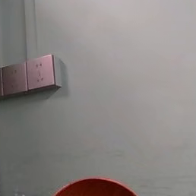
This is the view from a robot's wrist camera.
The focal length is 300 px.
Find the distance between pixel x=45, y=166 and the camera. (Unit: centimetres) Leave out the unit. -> 80.3
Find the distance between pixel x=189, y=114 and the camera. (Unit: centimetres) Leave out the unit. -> 68.2
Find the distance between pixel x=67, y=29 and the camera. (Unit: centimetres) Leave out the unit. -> 82.2
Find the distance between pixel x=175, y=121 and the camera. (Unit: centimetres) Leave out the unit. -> 69.0
